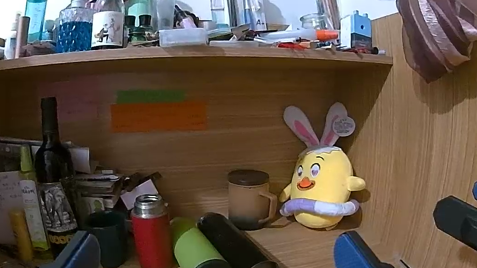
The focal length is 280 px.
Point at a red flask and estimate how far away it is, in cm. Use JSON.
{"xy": [150, 233], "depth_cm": 41.8}
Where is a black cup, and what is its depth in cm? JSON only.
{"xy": [240, 253], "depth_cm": 40.5}
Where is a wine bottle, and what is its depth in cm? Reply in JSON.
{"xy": [54, 178], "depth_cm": 39.7}
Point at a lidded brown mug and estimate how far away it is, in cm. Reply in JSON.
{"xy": [250, 199], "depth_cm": 57.1}
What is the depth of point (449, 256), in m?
0.31
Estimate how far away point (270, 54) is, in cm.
39.3
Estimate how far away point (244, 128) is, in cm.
63.7
